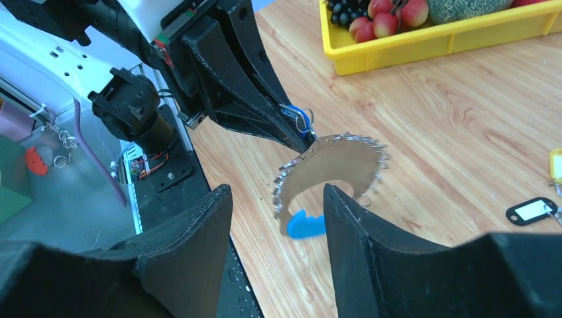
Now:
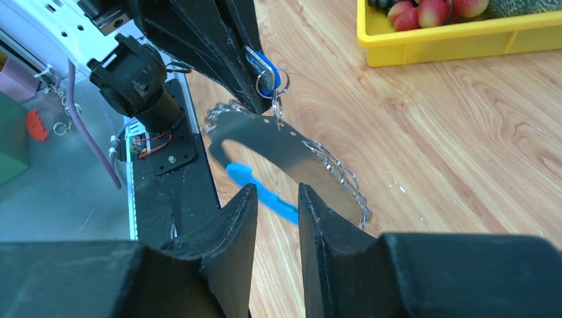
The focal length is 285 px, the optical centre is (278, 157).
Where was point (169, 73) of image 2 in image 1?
[162, 99]
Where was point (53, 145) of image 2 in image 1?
[53, 178]
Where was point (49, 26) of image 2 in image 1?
[53, 69]
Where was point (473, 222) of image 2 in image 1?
[438, 195]
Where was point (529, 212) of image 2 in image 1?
[482, 180]
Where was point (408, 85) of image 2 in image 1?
[373, 88]
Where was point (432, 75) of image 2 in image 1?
[392, 77]
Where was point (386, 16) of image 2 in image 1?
[347, 31]
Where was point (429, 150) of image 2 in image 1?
[396, 140]
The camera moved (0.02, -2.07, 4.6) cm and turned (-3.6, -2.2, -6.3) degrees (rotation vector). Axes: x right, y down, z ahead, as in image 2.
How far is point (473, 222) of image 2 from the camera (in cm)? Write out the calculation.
Match in image 1: (438, 195)
Lens distortion: small
With the camera's turn undone = (438, 195) rotated by (3.6, 2.2, 6.3) degrees = (447, 196)
Shift in x = 447 - 473 = -26 px
Pixels from centre = 447 - 278 = 169 px
Depth = (focal length * move right - pixels from centre * move ahead) / shift = (285 * 0.02 - 169 * 4.6) / (-26) = (5.7 - 777.4) / (-26) = -771.7 / (-26) = 29.7 cm
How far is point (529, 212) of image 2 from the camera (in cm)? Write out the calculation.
Match in image 1: (482, 180)
Lens distortion: small
With the camera's turn undone = (482, 180) rotated by (3.6, 2.2, 6.3) degrees = (495, 186)
Shift in x = 495 - 529 = -34 px
Pixels from centre = 495 - 278 = 217 px
Depth = (focal length * move right - pixels from centre * move ahead) / shift = (285 * 0.02 - 217 * 4.6) / (-34) = (5.7 - 998.2) / (-34) = -992.5 / (-34) = 29.2 cm
